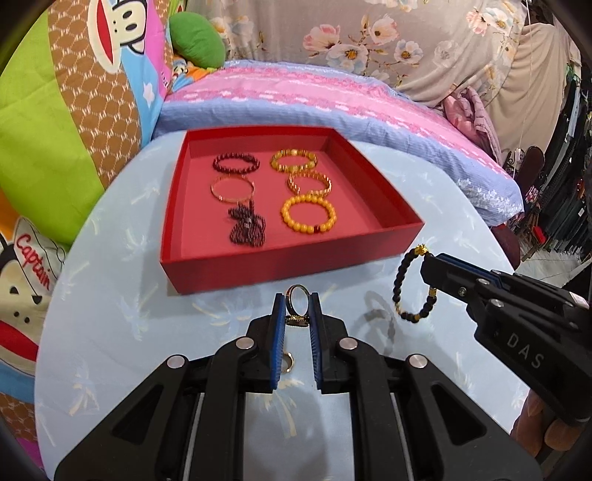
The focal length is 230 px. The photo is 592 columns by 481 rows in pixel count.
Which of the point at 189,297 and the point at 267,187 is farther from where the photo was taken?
the point at 267,187

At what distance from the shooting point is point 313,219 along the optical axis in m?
0.259

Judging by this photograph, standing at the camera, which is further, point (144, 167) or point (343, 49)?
point (343, 49)

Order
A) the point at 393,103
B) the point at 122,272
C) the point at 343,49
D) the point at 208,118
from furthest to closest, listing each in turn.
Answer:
the point at 343,49 → the point at 393,103 → the point at 208,118 → the point at 122,272

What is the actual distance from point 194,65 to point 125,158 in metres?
0.636

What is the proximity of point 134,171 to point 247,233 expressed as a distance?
23.3cm

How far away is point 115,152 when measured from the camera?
0.835ft

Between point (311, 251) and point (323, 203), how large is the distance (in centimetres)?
11.4

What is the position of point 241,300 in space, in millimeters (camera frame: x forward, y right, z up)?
(184, -46, -51)

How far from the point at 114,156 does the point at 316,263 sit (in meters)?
0.344

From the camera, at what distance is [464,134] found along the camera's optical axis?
0.838 metres

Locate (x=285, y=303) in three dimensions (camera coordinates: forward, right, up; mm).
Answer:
(113, -6, -32)

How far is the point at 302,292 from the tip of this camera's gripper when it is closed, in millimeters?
70

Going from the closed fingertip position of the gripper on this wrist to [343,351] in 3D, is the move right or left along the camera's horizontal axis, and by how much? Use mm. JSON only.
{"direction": "right", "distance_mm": 17}

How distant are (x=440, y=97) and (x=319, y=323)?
1430 millimetres

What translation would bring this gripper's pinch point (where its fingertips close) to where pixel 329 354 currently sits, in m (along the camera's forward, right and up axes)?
(-0.055, 0.013, -0.007)

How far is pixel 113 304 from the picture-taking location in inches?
6.01

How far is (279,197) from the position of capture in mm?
277

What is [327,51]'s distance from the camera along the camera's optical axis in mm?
865

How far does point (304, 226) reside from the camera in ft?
0.787

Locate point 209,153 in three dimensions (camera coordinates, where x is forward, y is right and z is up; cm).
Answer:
(31.7, -13.4, 13.4)

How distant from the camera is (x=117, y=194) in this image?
24.1 centimetres

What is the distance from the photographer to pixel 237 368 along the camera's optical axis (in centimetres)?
6.4

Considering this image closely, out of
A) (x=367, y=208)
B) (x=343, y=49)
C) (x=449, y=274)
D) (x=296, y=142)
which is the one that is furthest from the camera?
(x=343, y=49)

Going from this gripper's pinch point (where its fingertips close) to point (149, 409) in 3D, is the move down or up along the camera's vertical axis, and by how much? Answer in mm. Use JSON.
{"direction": "down", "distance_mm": 17}

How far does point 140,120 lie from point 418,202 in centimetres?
50.7

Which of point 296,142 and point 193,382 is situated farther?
point 296,142
